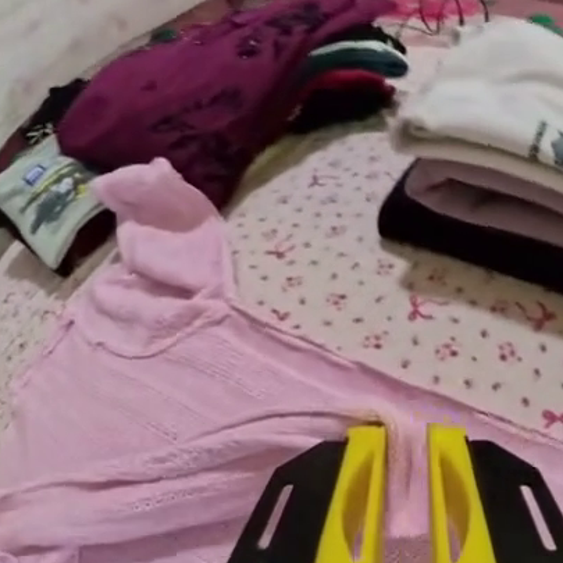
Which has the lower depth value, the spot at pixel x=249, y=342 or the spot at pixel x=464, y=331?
the spot at pixel x=464, y=331
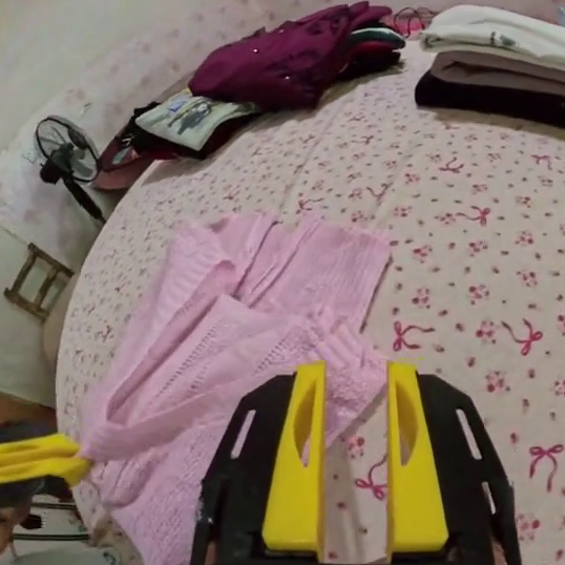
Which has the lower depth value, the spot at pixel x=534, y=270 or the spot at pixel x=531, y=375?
the spot at pixel x=531, y=375
